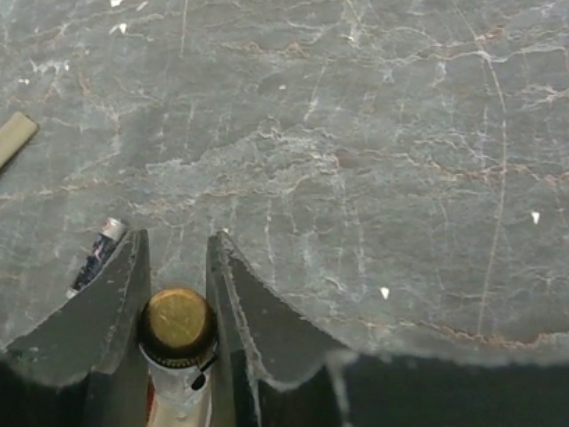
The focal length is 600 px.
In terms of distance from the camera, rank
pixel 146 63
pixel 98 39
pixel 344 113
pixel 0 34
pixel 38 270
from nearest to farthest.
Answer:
pixel 344 113
pixel 38 270
pixel 146 63
pixel 98 39
pixel 0 34

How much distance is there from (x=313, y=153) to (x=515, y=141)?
7.7 centimetres

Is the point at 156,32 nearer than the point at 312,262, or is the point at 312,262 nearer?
the point at 312,262

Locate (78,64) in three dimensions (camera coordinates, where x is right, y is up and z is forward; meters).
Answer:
(-0.123, 0.089, 0.343)

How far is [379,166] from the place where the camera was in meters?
0.251

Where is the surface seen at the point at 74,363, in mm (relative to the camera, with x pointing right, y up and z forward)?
(-25, -18, 70)

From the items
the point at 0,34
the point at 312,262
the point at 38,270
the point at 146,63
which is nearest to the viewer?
the point at 312,262

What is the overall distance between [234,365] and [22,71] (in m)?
0.346

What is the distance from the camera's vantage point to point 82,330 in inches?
3.27

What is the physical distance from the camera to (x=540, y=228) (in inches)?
8.76

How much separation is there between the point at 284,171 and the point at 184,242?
0.179 feet

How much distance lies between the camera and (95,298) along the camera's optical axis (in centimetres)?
9.6

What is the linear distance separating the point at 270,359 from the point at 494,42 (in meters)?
0.219

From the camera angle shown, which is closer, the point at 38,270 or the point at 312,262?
the point at 312,262

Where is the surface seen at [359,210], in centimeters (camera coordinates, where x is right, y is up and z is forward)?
(2.9, 0.1, 24.6)

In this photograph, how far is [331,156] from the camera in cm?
26.0

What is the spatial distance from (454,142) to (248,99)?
3.81 inches

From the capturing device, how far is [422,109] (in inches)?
10.05

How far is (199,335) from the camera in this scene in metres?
0.103

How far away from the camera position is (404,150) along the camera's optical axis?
251 mm

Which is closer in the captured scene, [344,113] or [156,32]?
[344,113]

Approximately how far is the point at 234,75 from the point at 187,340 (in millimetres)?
215

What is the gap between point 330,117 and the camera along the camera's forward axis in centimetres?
26.9
